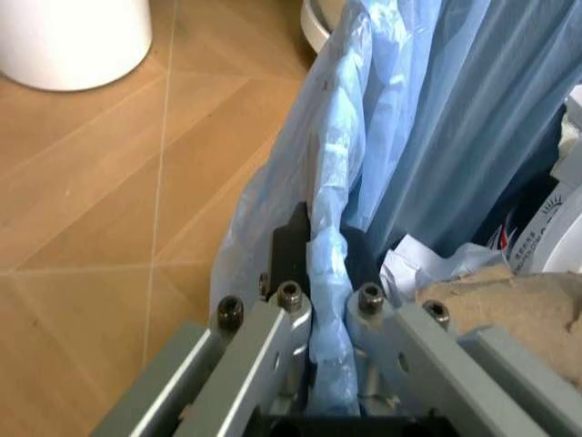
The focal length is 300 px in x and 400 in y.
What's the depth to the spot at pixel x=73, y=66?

56.4 centimetres

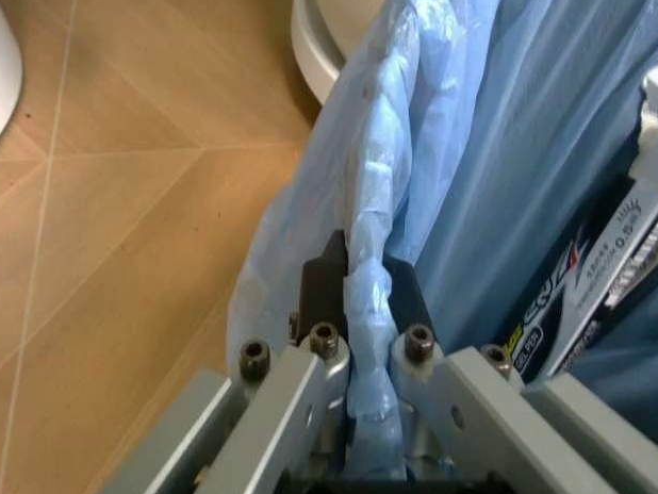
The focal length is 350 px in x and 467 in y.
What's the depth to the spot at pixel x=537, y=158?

17.0 centimetres

